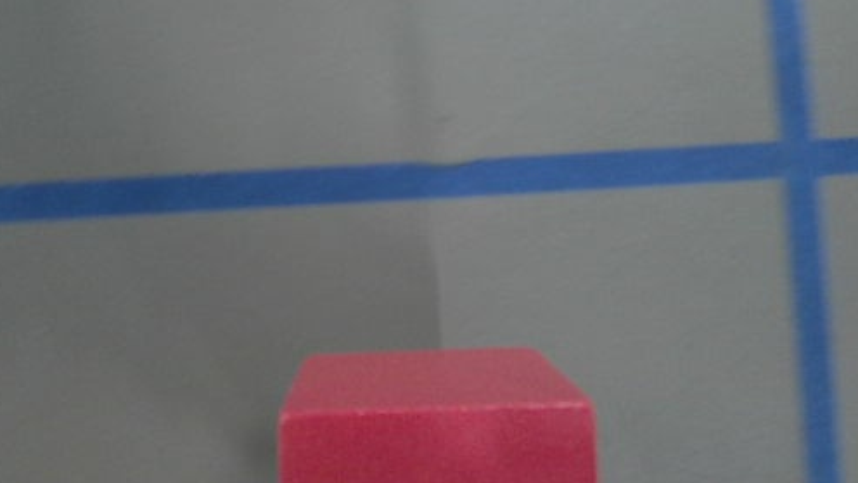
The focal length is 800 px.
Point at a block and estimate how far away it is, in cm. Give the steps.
Location: (438, 450)
Edges: (279, 450), (594, 450)
Size in pixels = 594 - 279 = 315 px
True size ≈ 5.1 cm
Distance = focal length · true size / size in pixels = 800 · 5.1 / 315 = 13.0 cm
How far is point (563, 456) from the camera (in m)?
0.131
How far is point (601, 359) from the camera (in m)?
0.211
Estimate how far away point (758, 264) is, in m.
0.215
